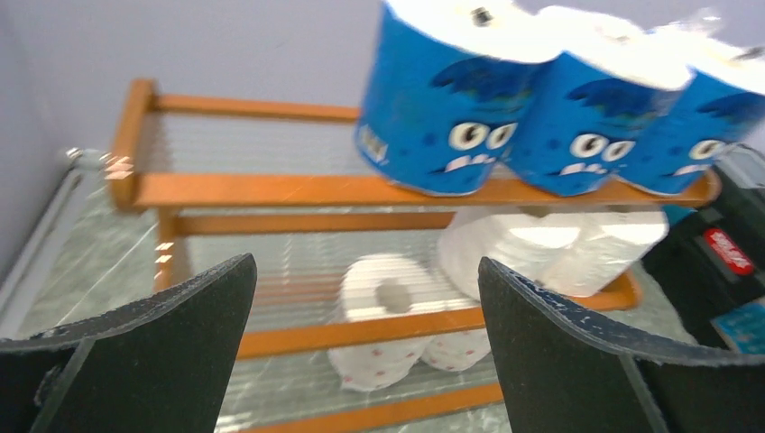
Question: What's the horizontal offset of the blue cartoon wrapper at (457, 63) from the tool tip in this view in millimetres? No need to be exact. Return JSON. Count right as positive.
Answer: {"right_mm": 44}

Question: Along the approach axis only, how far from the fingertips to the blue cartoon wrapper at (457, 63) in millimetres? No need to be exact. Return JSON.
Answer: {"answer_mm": 106}

